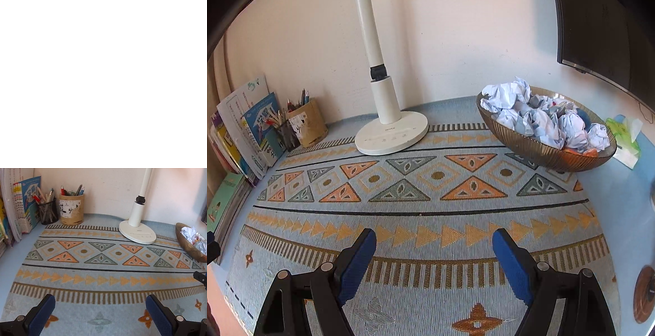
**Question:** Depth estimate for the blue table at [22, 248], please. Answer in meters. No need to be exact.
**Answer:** 0.28

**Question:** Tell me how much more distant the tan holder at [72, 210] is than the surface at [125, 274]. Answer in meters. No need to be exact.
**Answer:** 0.10

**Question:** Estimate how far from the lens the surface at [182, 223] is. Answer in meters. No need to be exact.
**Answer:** 0.49

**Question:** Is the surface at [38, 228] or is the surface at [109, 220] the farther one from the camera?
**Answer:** surface at [109, 220]

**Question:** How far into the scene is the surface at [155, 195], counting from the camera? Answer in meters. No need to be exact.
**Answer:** 0.41

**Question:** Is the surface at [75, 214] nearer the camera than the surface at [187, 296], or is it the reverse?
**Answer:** surface at [187, 296]

